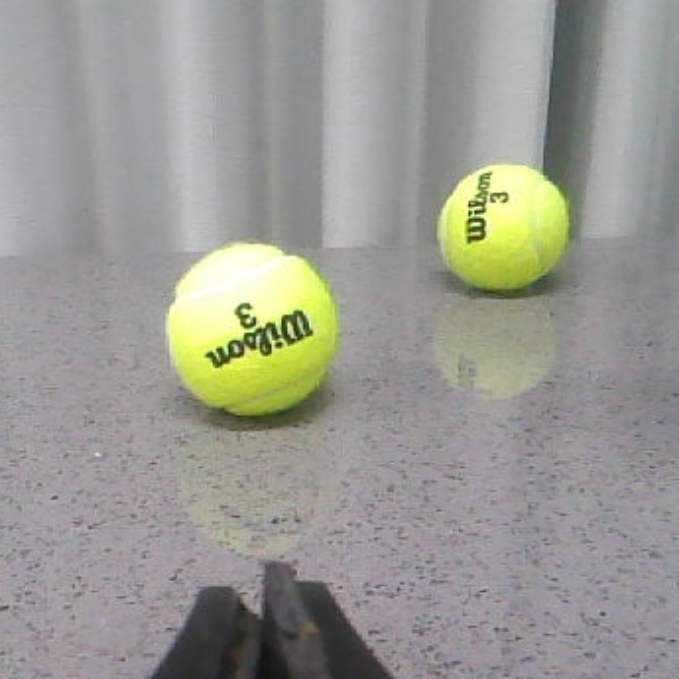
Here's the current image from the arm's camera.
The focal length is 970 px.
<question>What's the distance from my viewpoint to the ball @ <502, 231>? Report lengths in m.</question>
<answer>0.496 meters</answer>
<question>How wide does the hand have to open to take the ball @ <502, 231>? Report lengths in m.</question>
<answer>0.066 meters</answer>
